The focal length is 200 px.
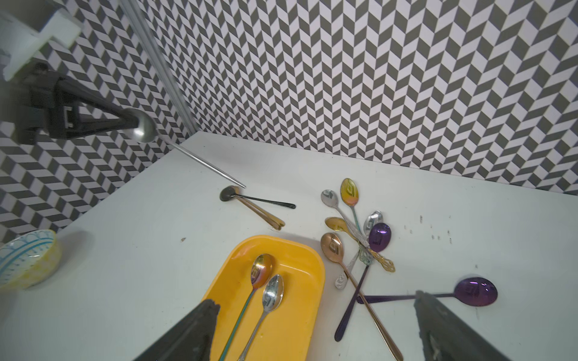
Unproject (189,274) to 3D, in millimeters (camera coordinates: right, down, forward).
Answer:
(-212, 155, 384)

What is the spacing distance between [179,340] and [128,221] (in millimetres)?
563

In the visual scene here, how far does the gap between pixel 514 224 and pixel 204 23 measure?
0.820m

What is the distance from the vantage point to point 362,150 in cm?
54.7

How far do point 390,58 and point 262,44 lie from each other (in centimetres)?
29.0

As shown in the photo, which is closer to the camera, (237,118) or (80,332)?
(80,332)

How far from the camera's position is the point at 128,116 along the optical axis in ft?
1.032

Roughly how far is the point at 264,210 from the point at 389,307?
29.8cm

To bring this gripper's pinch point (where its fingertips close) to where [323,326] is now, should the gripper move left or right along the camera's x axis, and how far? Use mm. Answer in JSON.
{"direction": "right", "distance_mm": 30}

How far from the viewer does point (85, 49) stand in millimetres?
516

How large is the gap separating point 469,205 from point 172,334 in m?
0.564

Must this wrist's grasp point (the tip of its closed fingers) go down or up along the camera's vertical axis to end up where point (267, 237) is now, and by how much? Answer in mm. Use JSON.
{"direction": "down", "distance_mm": 30}

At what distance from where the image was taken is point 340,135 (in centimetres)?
54.7

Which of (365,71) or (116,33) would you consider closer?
(365,71)

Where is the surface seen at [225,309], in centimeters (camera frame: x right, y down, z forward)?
(-12.1, 18.5, 32.7)

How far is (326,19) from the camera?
399 mm

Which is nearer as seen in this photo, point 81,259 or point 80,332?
point 80,332

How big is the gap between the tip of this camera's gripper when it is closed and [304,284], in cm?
27.6

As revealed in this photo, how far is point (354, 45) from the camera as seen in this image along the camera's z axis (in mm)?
407

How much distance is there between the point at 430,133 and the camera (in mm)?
452

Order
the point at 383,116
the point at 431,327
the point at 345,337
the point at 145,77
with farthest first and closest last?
the point at 145,77
the point at 383,116
the point at 345,337
the point at 431,327

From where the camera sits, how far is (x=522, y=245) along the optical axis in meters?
0.377

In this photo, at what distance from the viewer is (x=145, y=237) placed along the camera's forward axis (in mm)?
449

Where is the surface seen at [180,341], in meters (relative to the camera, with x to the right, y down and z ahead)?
(-0.039, 0.047, 0.066)

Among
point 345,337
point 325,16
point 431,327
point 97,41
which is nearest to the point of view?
point 431,327

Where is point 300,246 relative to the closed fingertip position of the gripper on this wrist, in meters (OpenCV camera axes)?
(-0.004, 0.039, 0.234)

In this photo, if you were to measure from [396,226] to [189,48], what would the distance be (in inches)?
27.65
